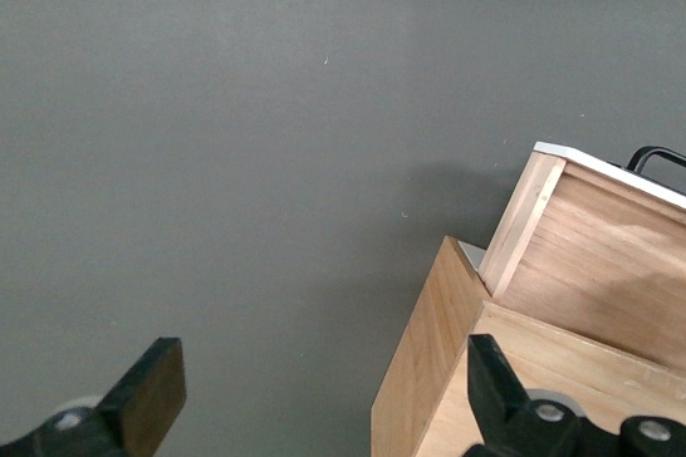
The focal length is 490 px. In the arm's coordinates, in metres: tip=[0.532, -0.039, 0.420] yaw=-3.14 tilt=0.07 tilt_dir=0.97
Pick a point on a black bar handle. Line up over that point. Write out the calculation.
Black bar handle: pixel (640, 158)
Going straight down, the gripper lands at: (362, 186)
Gap right in the picture ≈ 0.245 m
Gap up in the picture ≈ 0.043 m
Picture right, in the arm's axes = (cos(yaw), sin(yaw)) = (cos(-3.14), sin(-3.14)) = (-1.000, -0.002)
Picture up, in the arm's axes = (-sin(yaw), cos(yaw)) = (0.002, -1.000)
Move = gap right × picture right + gap up × picture up = 0.245 × (-1.000, -0.002) + 0.043 × (0.002, -1.000) = (-0.245, -0.043) m
New position = tip + move = (0.532, -0.039) + (-0.245, -0.043) = (0.287, -0.082) m
Distance to move = √((-0.245)² + (-0.043)²) = 0.249 m
Already lined up (within 0.02 m)? 0.249 ≥ 0.02, so no
